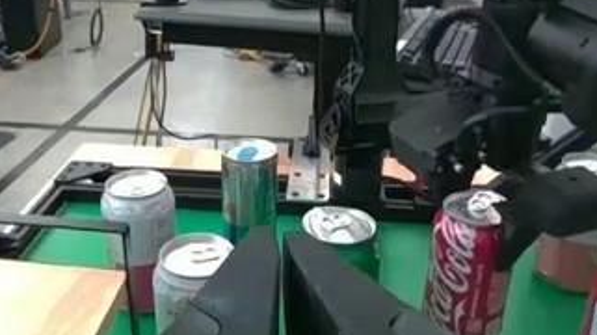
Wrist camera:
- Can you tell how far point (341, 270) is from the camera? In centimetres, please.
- roughly 8.7 centimetres
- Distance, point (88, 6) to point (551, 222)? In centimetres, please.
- roughly 558.1 centimetres
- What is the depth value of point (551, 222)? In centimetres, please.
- roughly 40.5 centimetres
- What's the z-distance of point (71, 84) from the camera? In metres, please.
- roughly 3.667 metres
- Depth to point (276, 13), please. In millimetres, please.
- roughly 1101 millimetres
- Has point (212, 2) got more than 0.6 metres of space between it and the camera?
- yes
